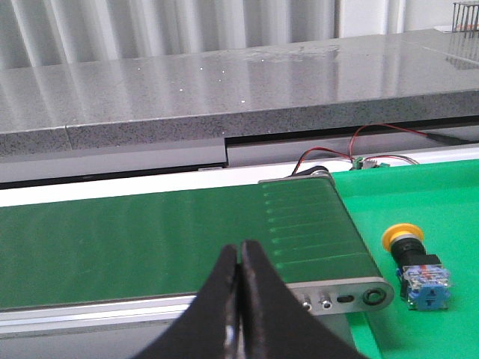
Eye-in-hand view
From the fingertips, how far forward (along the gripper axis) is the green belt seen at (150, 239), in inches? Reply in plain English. The along-axis distance from the fingertips to the green belt seen at (150, 239) works out to 7.1 inches.
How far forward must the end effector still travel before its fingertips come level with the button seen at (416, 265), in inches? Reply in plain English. Counting only the direction the gripper points, the button seen at (416, 265) is ahead of the jaw tips by 6.7 inches.
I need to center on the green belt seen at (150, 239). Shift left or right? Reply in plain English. With respect to the fingers, the green belt seen at (150, 239) is located on the left.
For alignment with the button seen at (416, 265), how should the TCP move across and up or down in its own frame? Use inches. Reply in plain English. Aligning the claw with the button seen at (416, 265) in the tool frame takes 5.8 inches to the right and 4.6 inches down.
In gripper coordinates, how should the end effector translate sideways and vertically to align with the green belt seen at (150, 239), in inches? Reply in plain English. The sideways and vertical offset from the gripper's axis to the green belt seen at (150, 239) is 3.1 inches to the left and 3.8 inches down.
